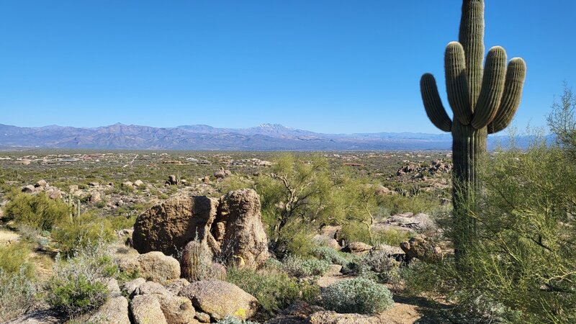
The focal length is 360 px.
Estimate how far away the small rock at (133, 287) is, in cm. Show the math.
Endpoints: (124, 294), (142, 277)
True span: about 37.1 cm
Span in pixels = sqrt((142 - 124)^2 + (294 - 277)^2) = 25 px
Depth = focal length * true span / span in pixels = 360 * 37.1 / 25 = 534.2 cm
